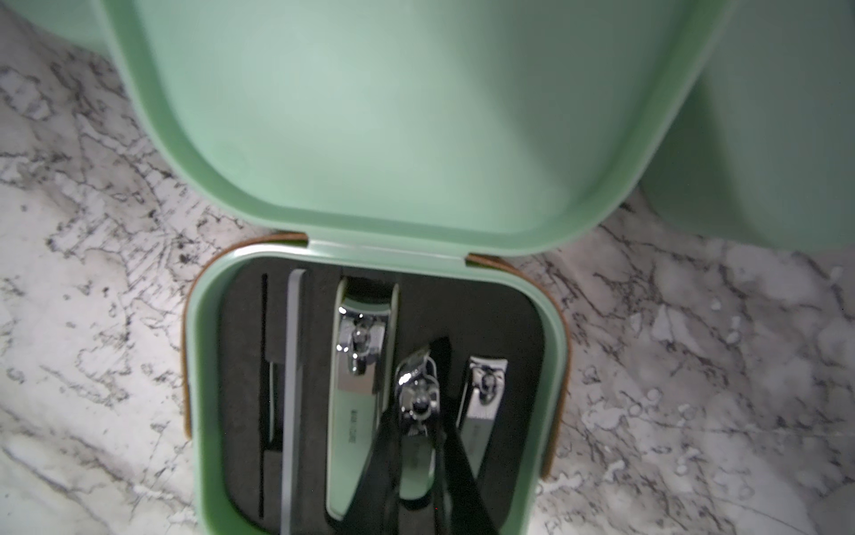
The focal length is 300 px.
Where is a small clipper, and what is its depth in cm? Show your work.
Location: (485, 370)
Endpoints: (458, 412), (495, 419)
Size in the image = sqrt((495 - 458)**2 + (419 - 412)**2) = 38 px
Physical size ~ 1.1 cm
Depth = focal length * physical size / size in the image = 300 * 1.1 / 38 = 8.7 cm
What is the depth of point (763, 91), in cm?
6.6
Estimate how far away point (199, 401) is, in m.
0.090
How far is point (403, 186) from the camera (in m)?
0.067
